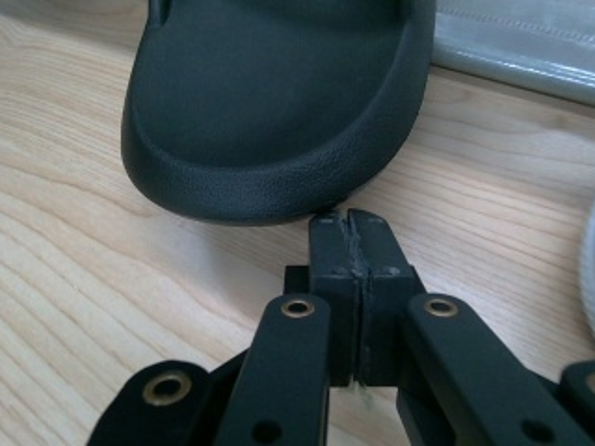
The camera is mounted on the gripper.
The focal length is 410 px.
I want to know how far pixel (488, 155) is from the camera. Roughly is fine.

about 0.14 metres

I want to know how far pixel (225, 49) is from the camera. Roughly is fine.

about 0.11 metres

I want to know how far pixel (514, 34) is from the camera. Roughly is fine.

about 0.15 metres

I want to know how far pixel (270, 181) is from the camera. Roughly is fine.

about 0.08 metres

